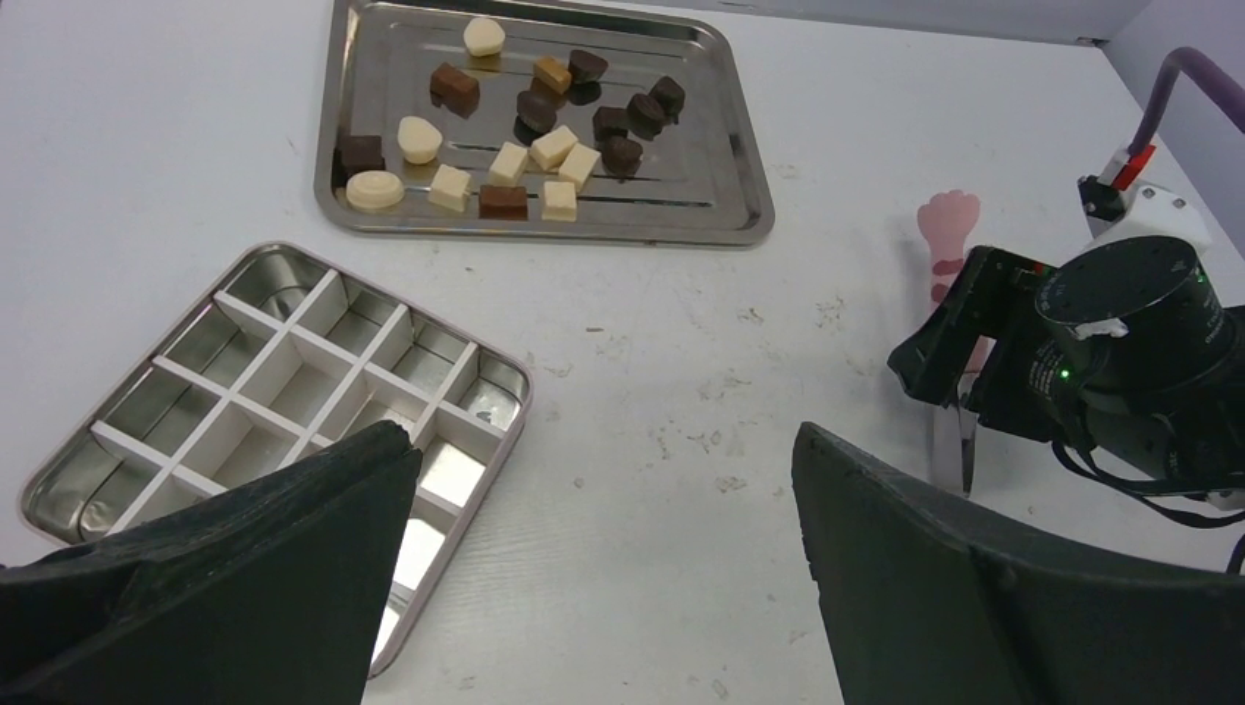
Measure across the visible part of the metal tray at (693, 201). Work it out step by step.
Actual size: about 35.0 cm
Edges: (321, 112), (751, 128)
Apparent size = sqrt((751 - 321)^2 + (128 - 112)^2) = 430 px
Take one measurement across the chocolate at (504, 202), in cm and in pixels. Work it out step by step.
Actual size: about 3.5 cm
Edges: (479, 202), (527, 202)
Apparent size = 527 - 479 = 48 px
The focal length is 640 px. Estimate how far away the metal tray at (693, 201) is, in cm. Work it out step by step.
Depth = focal length * actual size / apparent size = 640 * 35.0 / 430 = 52.1 cm
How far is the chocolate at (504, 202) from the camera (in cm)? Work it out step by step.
Depth = focal length * actual size / apparent size = 640 * 3.5 / 48 = 46.7 cm
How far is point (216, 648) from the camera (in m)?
0.077
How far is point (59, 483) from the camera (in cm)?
30.1
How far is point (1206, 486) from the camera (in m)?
0.272
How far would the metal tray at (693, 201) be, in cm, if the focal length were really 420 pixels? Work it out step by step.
Depth = focal length * actual size / apparent size = 420 * 35.0 / 430 = 34.2 cm
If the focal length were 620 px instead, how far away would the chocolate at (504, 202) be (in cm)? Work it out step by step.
Depth = focal length * actual size / apparent size = 620 * 3.5 / 48 = 45.2 cm
